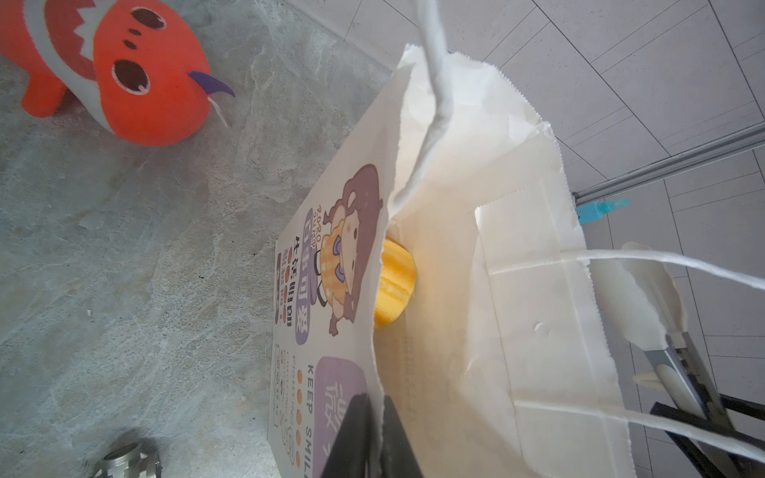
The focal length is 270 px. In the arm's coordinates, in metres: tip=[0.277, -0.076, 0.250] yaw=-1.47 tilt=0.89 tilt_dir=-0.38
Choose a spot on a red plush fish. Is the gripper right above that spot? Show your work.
Red plush fish: pixel (120, 52)
Going straight down, the gripper lands at: (331, 390)
Error right in the picture ~ -0.141 m
Error up in the picture ~ 0.226 m
Picture right, in the arm's axes = (cos(yaw), sin(yaw)) = (cos(-1.47), sin(-1.47)) = (0.101, -0.995)
Picture up, in the arm's axes = (-sin(yaw), cos(yaw)) = (0.995, 0.101)
Move = error right * picture right + error up * picture up = -0.141 * (0.101, -0.995) + 0.226 * (0.995, 0.101) = (0.211, 0.163) m
Goal = tip + move = (0.277, -0.076) + (0.211, 0.163) = (0.488, 0.087) m
Distance to move = sqrt(0.211**2 + 0.163**2) = 0.267 m
Lined up (within 0.02 m)? 0.267 >= 0.02, so no
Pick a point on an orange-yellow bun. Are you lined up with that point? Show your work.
Orange-yellow bun: pixel (399, 271)
Going straight down, the gripper lands at: (331, 390)
Error right in the picture ~ 0.103 m
Error up in the picture ~ 0.080 m
Picture right, in the arm's axes = (cos(yaw), sin(yaw)) = (cos(-1.47), sin(-1.47)) = (0.101, -0.995)
Picture up, in the arm's axes = (-sin(yaw), cos(yaw)) = (0.995, 0.101)
Move = error right * picture right + error up * picture up = 0.103 * (0.101, -0.995) + 0.080 * (0.995, 0.101) = (0.090, -0.094) m
Goal = tip + move = (0.277, -0.076) + (0.090, -0.094) = (0.367, -0.170) m
Distance to move = sqrt(0.090**2 + (-0.094)**2) = 0.130 m
Lined up (within 0.02 m)? 0.130 >= 0.02, so no
